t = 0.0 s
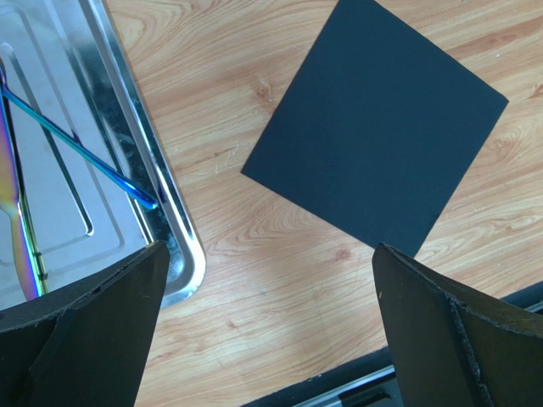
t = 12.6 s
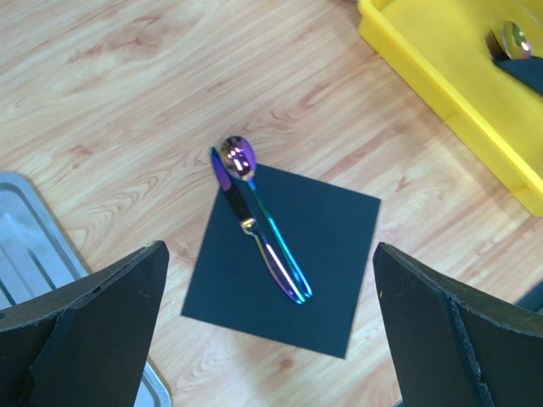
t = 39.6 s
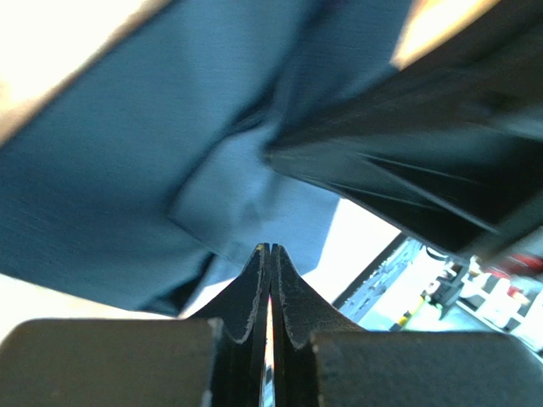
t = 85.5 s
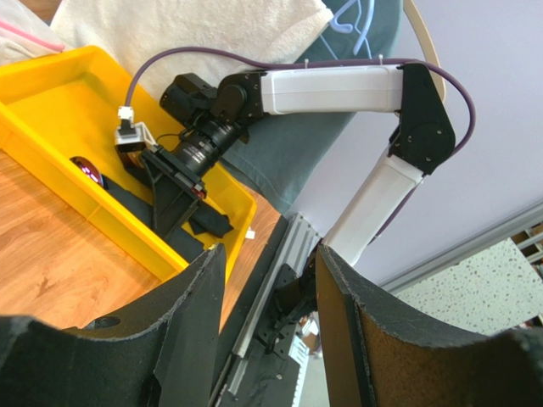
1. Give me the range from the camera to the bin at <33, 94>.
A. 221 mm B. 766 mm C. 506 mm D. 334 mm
C
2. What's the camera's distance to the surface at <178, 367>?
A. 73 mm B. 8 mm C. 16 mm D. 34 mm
A
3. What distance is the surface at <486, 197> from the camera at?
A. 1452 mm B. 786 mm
B
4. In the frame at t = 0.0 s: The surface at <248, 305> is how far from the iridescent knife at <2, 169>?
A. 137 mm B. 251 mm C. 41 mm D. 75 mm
B
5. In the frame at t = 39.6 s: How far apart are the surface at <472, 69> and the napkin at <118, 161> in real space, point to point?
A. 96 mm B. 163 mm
A
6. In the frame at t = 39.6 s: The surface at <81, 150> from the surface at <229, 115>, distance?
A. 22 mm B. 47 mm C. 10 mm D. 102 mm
B
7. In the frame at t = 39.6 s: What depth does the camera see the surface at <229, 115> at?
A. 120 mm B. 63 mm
A
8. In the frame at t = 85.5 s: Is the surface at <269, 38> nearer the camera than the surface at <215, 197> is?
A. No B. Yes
B
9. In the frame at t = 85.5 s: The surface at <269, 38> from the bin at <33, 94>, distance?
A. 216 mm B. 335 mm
B
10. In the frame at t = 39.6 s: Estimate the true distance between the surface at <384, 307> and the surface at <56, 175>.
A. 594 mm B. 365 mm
A
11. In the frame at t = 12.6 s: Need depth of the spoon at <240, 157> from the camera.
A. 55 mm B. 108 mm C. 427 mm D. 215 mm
C
